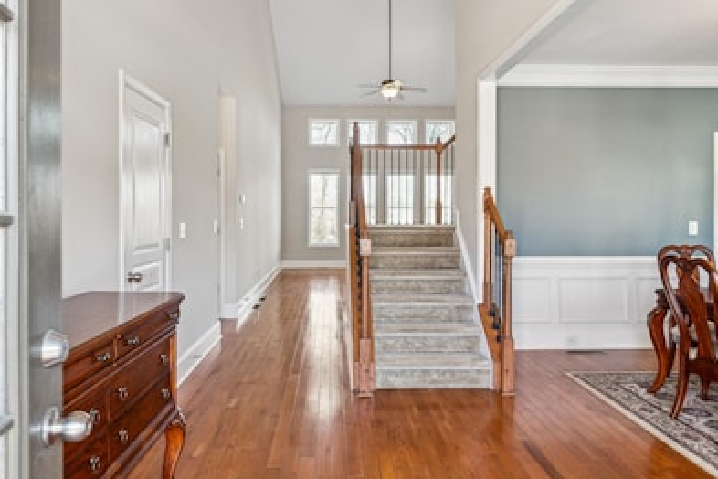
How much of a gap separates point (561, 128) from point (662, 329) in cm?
214

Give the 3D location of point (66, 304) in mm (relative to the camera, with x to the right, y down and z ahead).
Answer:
(-1269, 278, 2308)

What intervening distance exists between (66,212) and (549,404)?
3.25 meters

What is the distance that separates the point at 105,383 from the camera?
5.82 ft

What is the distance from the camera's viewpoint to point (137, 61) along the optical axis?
3.38m

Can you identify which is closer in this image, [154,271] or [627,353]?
[154,271]

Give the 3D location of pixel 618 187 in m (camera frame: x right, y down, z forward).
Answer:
(2.54, -0.52, 5.22)

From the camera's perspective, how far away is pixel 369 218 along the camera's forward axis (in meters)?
11.4

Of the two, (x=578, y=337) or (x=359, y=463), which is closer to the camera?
(x=359, y=463)

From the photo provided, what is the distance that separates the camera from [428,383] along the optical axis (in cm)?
414

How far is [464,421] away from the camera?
3496 millimetres

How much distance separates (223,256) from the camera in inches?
247

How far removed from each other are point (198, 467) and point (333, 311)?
4.28m

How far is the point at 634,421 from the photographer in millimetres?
3467

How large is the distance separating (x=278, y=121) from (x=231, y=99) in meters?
4.89

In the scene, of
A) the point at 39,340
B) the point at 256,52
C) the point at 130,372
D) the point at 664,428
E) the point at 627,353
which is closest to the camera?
the point at 39,340

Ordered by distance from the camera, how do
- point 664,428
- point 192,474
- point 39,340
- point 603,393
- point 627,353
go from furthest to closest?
point 627,353 → point 603,393 → point 664,428 → point 192,474 → point 39,340

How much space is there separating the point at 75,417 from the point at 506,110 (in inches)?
196

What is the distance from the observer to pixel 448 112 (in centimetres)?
1205

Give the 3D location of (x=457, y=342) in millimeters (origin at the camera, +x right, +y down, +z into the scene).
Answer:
(807, 841, 4413)

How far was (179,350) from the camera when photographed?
13.9 ft

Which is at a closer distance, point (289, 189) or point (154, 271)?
point (154, 271)

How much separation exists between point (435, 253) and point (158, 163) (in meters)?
2.68
